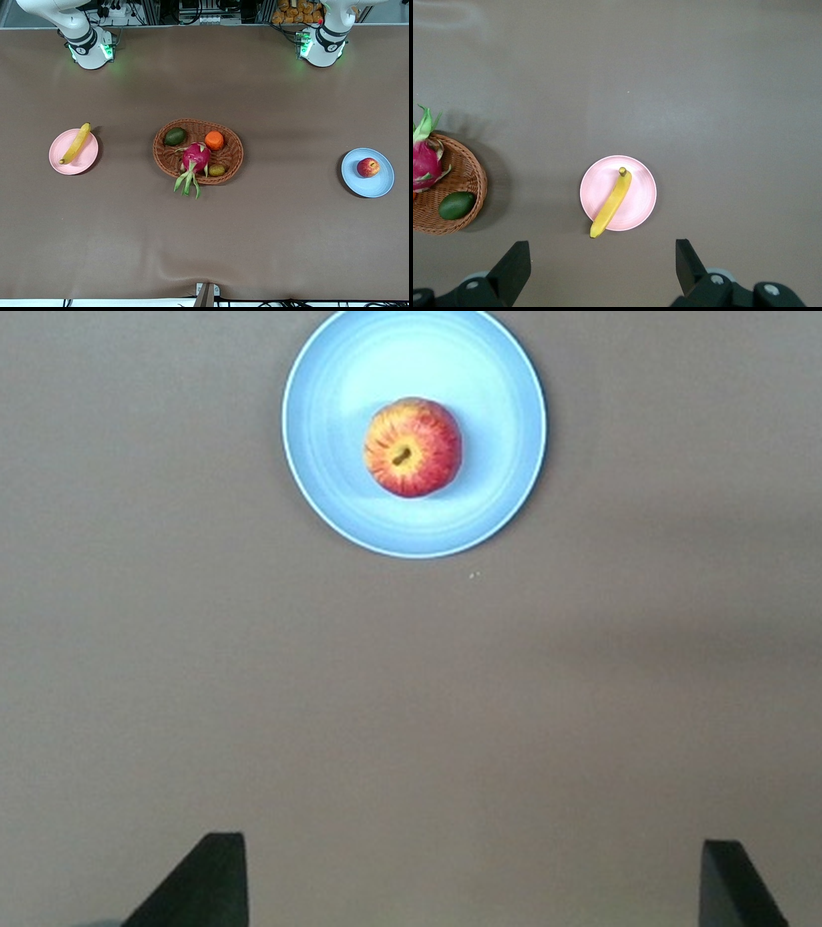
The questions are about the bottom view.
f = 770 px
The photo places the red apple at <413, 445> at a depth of 0.548 m.
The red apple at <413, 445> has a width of 0.068 m.
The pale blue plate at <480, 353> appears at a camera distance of 0.581 m.
